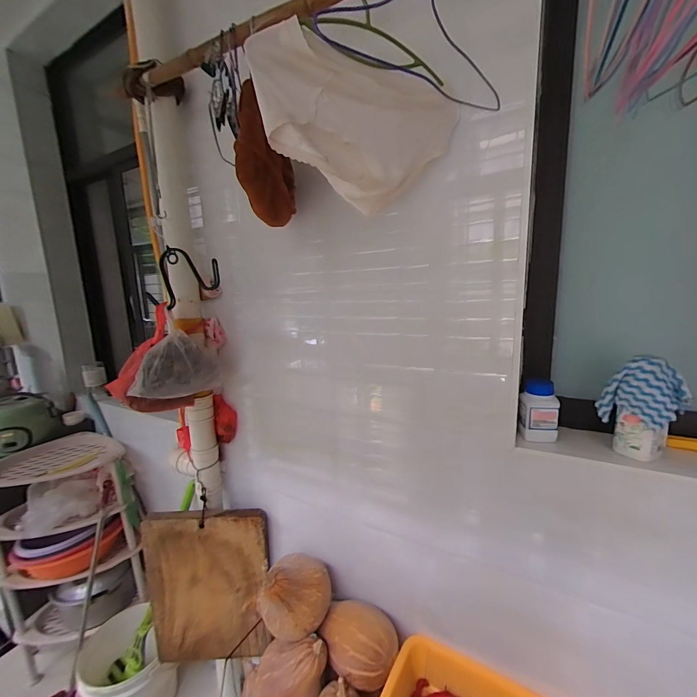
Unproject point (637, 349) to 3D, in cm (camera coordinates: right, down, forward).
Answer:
(59.7, 0.3, 68.5)

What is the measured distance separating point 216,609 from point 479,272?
2.142 meters

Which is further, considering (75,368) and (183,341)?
(75,368)

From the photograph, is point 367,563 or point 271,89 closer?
point 271,89

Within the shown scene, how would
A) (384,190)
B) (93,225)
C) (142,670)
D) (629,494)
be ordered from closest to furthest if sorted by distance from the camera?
(384,190) < (629,494) < (142,670) < (93,225)

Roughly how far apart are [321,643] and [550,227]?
1.075 m

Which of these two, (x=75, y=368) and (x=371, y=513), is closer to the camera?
(x=371, y=513)

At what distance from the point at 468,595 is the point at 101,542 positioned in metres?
1.353

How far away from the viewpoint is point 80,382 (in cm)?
153.9

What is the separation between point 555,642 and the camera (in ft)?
2.655

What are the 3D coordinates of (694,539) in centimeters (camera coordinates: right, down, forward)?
(71.0, 39.1, 68.0)

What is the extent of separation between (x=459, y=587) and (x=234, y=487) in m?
0.758

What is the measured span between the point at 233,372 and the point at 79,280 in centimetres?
91.3

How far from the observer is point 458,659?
32.04 inches

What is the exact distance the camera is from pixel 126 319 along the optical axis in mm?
1678

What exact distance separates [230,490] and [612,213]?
1272 millimetres

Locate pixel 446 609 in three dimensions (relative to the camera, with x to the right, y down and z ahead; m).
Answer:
(0.272, 0.727, 0.924)

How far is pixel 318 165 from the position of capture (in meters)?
0.479

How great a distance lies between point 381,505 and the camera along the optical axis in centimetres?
117.6

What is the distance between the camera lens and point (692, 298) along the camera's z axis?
25.02 inches

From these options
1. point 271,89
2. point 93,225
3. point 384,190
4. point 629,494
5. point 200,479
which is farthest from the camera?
point 93,225

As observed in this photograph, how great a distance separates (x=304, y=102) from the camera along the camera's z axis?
46.7 cm

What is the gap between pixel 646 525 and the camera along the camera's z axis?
74.2 cm
